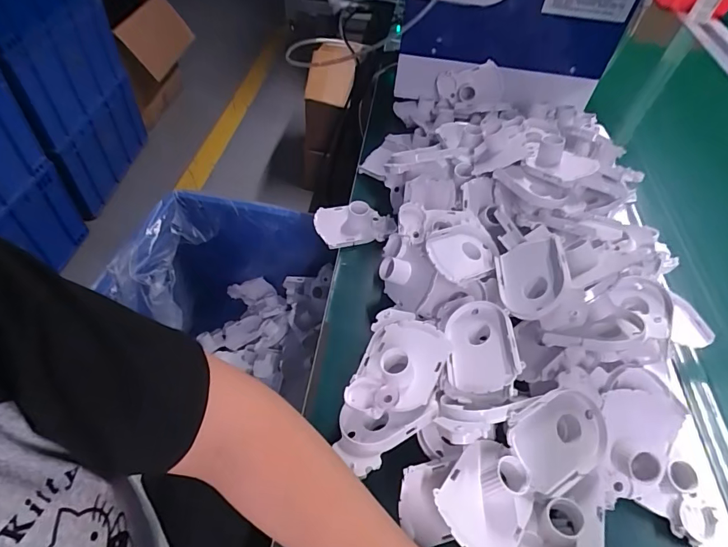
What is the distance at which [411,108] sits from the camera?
734 millimetres

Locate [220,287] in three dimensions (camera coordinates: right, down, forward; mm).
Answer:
(-305, 29, 905)

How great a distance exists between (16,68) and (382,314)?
1145 mm

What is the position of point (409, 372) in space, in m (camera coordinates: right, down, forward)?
(0.040, 0.087, 0.374)

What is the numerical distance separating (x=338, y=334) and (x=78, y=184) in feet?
3.817

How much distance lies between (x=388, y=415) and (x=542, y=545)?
14.8cm

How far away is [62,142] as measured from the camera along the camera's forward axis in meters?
1.175

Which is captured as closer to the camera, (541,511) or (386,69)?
(541,511)

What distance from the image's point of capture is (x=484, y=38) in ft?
2.435

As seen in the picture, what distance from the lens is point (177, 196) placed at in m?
0.768

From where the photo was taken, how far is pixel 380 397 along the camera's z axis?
376 millimetres

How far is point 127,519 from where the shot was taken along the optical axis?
0.270 meters

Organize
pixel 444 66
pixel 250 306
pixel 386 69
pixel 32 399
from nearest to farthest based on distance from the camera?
1. pixel 32 399
2. pixel 444 66
3. pixel 386 69
4. pixel 250 306

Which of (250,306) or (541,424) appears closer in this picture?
(541,424)

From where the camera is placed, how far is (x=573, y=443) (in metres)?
0.346

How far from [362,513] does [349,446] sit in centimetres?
8.3

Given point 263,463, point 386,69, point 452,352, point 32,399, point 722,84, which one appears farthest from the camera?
point 722,84

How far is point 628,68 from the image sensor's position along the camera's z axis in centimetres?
118.9

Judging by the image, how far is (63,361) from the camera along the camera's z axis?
217mm

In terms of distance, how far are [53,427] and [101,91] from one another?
1.382m

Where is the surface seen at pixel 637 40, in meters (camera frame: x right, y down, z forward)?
(0.720, -0.613, 1.116)

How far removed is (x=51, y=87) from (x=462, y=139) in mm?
1137

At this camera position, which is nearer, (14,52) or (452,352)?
(452,352)
